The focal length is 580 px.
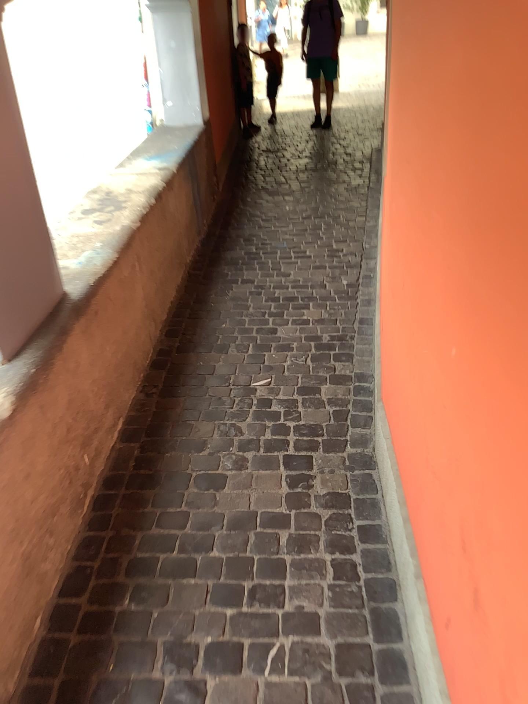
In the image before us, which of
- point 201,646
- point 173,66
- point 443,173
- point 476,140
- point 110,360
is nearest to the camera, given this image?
point 476,140

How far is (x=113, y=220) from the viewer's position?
106 inches

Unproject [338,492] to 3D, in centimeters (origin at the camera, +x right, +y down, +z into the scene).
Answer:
(25, 49, 194)

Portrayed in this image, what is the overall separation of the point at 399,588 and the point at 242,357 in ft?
4.61

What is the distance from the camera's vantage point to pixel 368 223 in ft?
14.1

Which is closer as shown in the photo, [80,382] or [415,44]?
[415,44]

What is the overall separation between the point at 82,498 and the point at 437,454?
1211mm

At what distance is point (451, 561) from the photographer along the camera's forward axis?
1125 mm

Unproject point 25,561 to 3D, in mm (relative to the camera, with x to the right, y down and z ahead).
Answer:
(-611, 556, 1495)

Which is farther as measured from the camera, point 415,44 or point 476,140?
point 415,44

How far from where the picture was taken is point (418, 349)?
1387mm

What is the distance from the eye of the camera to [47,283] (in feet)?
6.16

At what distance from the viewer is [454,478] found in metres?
1.10

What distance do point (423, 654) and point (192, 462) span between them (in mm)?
1025

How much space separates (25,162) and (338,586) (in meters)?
1.51

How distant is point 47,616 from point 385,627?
0.92 meters

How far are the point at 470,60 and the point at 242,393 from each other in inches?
69.7

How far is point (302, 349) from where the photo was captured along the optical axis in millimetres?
2766

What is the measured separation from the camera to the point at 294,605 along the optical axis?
5.26 feet

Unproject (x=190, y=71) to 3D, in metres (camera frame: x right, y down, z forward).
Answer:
(-0.57, -2.11, 4.51)

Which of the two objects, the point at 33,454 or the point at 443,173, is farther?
the point at 33,454

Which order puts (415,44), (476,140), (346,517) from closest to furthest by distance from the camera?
(476,140)
(415,44)
(346,517)

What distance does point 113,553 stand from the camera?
1792 millimetres
